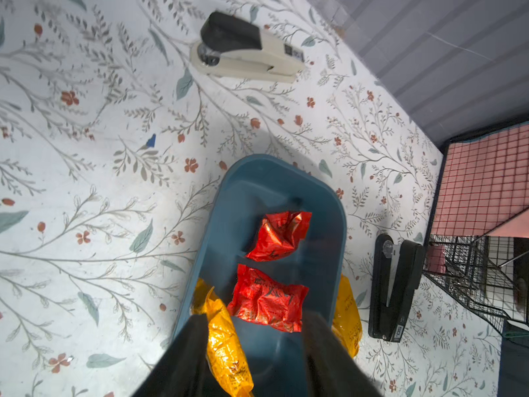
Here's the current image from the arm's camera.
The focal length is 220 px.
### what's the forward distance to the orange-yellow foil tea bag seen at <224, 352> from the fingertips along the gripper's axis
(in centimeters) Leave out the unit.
5.9

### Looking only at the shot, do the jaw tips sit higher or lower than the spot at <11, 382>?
higher

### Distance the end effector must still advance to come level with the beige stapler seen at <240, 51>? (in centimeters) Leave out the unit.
24.0

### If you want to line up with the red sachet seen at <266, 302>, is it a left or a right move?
right

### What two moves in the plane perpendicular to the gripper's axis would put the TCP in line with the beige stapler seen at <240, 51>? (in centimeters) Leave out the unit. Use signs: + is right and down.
[-1.3, -11.4]

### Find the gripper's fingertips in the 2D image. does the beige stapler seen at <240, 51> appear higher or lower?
higher

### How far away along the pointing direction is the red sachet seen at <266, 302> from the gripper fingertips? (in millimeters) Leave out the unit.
111

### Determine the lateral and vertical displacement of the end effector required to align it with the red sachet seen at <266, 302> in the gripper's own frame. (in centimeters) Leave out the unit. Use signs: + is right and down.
[1.7, 12.2]

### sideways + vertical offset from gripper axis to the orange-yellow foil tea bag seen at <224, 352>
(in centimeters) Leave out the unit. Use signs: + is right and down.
[-2.4, 12.0]

